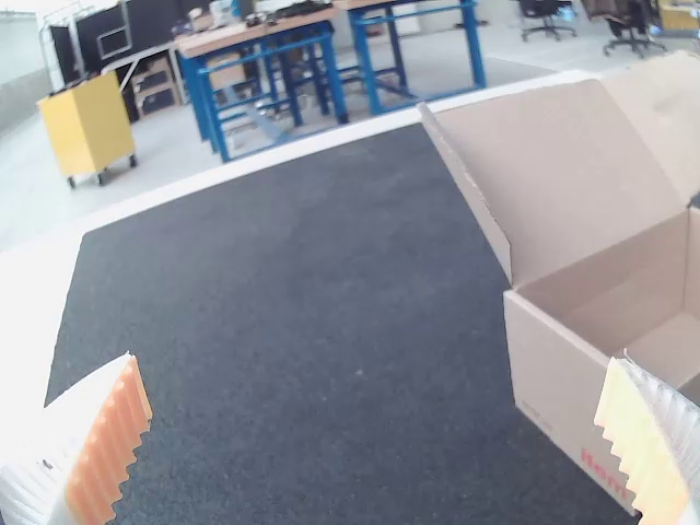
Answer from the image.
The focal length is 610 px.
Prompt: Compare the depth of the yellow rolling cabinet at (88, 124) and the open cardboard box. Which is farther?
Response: That would be the yellow rolling cabinet.

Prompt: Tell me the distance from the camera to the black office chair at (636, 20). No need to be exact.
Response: Approximately 4.92 m.

